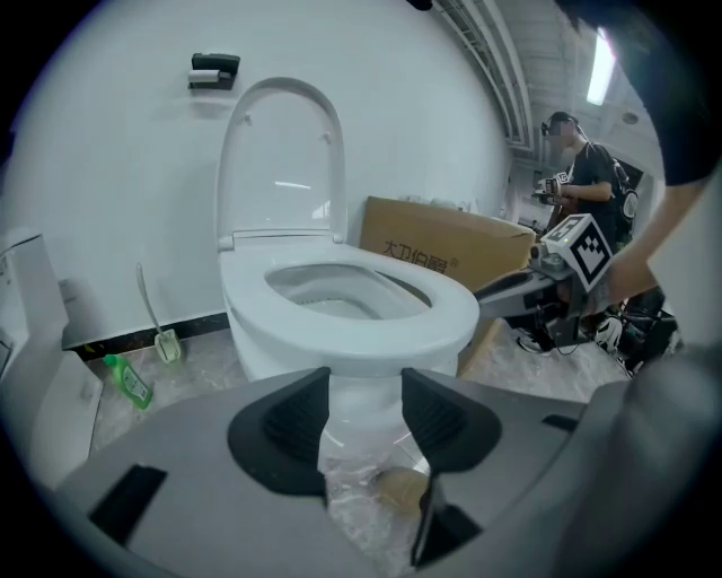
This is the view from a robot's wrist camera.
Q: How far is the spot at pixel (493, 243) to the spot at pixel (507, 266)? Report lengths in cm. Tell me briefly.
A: They're about 8.9 cm apart.
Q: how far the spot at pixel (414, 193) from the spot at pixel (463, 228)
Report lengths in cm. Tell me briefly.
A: It comes to 74.7 cm.
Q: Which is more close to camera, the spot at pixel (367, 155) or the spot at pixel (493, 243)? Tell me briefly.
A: The spot at pixel (493, 243) is closest.
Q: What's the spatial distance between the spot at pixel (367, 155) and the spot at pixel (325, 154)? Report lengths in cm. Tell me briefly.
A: The distance is about 42.3 cm.
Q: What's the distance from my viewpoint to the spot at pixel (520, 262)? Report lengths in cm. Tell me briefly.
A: Estimated at 41.1 cm.
